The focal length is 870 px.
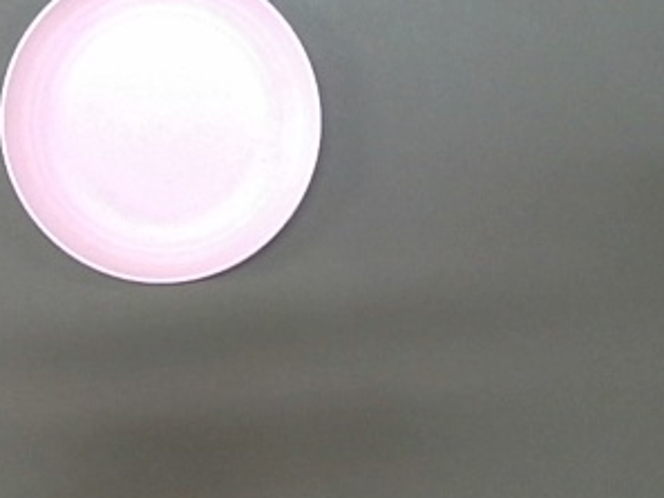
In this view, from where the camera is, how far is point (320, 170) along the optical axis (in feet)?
1.834

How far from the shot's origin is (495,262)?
22.87 inches

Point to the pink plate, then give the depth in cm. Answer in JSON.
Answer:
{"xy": [157, 121], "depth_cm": 53.4}

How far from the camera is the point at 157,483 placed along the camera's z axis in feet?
1.895

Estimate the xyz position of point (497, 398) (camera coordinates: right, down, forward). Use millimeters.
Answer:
(106, 98, 595)

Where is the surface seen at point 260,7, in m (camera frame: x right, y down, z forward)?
(-0.044, -0.146, 0.523)

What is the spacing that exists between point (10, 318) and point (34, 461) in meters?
0.100

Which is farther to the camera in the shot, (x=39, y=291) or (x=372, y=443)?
(x=372, y=443)

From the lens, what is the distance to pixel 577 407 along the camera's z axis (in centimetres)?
60.2

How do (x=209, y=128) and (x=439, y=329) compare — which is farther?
(x=439, y=329)

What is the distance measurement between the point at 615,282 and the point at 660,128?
10.1cm

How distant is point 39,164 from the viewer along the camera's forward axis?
1.698 feet

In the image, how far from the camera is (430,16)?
552 millimetres

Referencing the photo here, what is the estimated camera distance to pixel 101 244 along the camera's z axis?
0.532m

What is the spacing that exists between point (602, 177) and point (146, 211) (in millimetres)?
290

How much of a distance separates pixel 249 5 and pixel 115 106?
10.3 cm

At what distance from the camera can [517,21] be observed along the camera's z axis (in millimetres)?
559

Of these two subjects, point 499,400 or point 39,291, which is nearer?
point 39,291
